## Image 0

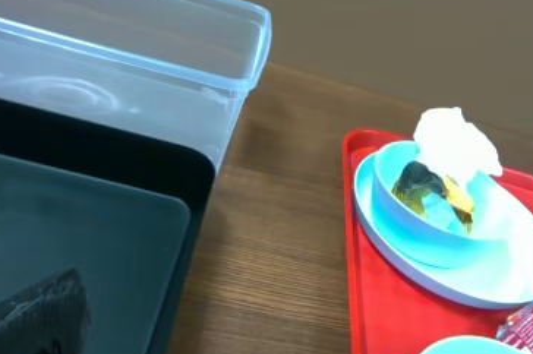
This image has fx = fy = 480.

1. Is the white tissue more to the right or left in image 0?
right
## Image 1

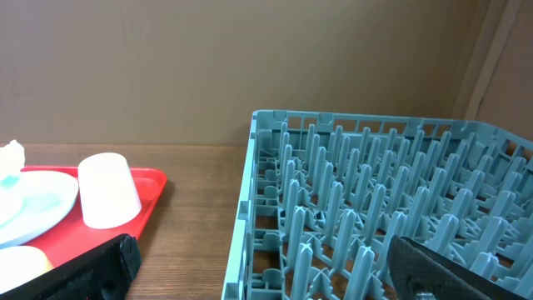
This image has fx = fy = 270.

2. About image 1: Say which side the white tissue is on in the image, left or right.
left
